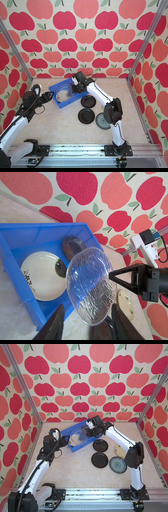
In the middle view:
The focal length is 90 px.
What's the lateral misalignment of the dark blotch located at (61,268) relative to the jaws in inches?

Left by 3.9 inches

